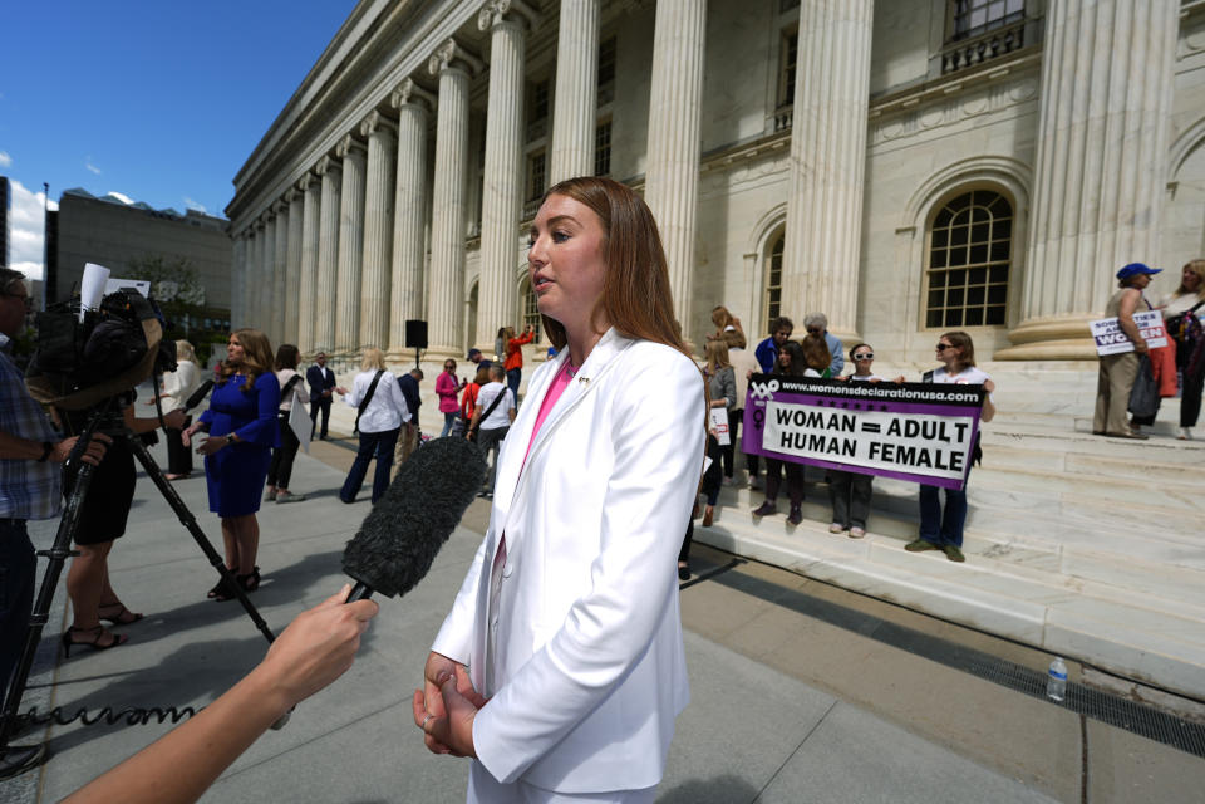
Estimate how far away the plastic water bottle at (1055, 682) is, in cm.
306.1
